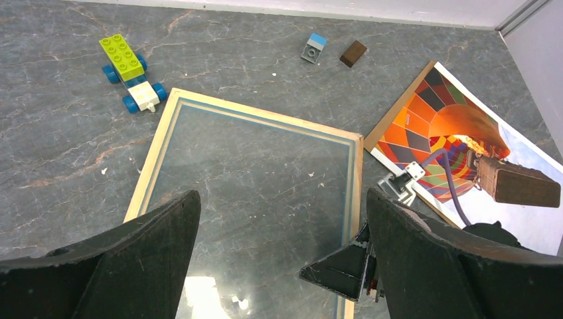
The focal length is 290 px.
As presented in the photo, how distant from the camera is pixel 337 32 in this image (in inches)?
24.16

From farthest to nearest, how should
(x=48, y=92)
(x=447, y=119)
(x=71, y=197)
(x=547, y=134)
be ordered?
(x=547, y=134)
(x=447, y=119)
(x=48, y=92)
(x=71, y=197)

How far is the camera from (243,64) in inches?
20.87

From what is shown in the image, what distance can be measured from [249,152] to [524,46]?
78.3 centimetres

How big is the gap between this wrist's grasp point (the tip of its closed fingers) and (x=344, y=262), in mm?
227

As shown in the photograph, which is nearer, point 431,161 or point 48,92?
point 48,92

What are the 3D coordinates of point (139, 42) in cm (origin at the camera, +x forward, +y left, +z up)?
(49.8, 25.6, 20.6)

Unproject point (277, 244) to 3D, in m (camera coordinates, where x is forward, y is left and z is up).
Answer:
(0.432, 0.012, -0.126)

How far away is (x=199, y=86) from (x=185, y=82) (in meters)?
0.024

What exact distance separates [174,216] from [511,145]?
2.382 feet

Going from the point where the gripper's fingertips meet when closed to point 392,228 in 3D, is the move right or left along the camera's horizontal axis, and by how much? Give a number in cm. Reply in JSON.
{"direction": "right", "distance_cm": 4.4}

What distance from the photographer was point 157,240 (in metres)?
0.098

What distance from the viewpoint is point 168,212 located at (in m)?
0.108

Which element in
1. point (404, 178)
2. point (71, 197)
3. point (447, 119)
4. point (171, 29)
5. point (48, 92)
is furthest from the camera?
point (447, 119)

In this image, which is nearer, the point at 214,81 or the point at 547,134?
the point at 214,81

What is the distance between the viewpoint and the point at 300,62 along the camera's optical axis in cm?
56.1

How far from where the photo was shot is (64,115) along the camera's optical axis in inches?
16.78

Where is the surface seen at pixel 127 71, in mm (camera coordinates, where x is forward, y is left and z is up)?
(405, 226, 127)

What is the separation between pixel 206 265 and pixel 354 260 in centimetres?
20.4

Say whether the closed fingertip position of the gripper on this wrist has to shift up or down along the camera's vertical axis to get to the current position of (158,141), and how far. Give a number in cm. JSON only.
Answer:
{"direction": "up", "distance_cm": 4.8}

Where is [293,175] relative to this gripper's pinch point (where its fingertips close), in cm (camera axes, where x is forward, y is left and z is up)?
(32.7, -1.5, -0.5)

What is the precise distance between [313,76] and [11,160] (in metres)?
0.489

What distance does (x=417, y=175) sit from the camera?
14.05 inches

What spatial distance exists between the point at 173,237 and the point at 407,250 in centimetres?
8.7

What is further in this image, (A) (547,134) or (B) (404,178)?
(A) (547,134)

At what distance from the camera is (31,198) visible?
0.380 m

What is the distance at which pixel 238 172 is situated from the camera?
0.456 meters
